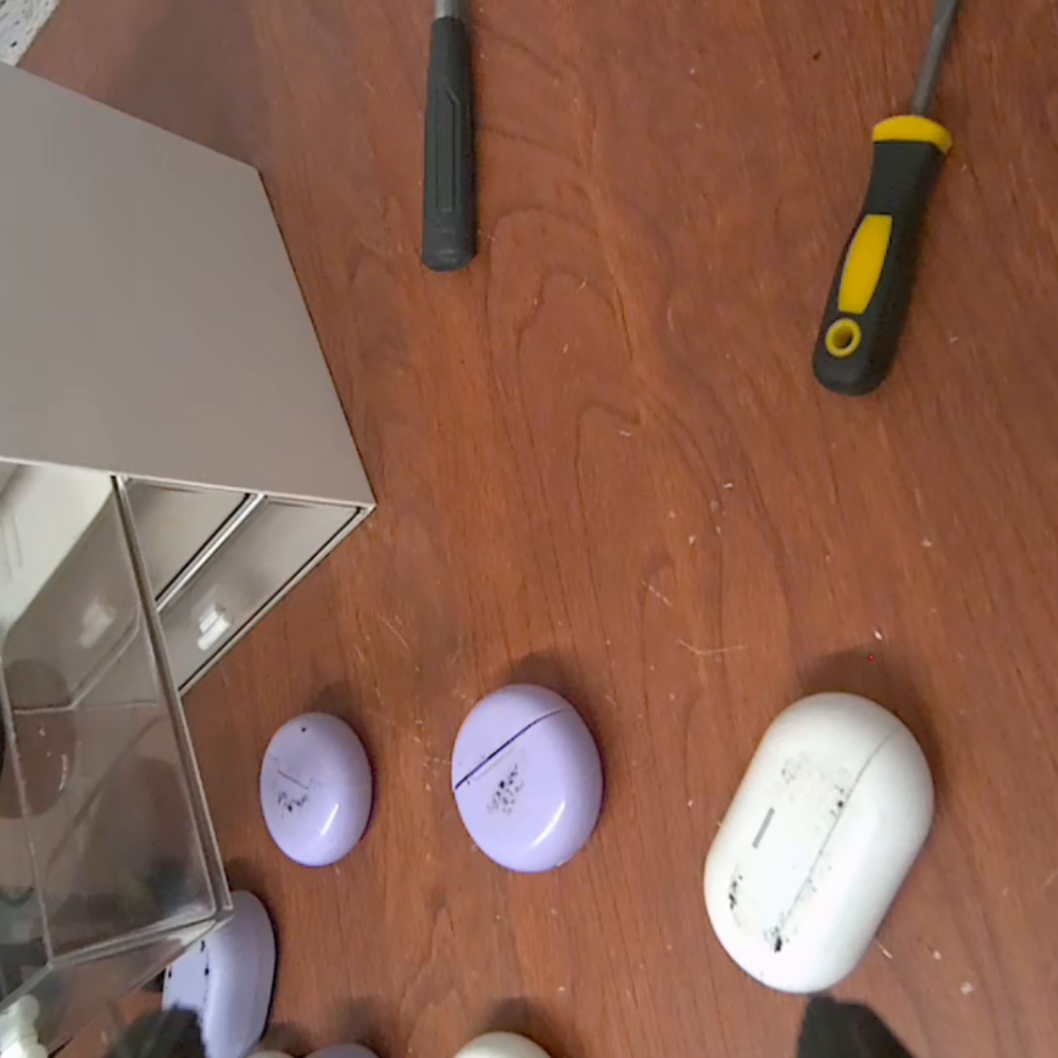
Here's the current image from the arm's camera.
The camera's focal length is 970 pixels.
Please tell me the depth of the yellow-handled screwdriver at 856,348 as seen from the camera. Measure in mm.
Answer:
The estimated depth of the yellow-handled screwdriver at 856,348 from the camera is 227 millimeters.
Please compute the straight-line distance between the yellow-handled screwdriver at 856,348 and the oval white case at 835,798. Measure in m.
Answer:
Between the yellow-handled screwdriver at 856,348 and the oval white case at 835,798, the distance is 0.10 meters.
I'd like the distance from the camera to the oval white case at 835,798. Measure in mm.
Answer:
In camera coordinates, the oval white case at 835,798 has a depth of 212 millimeters.
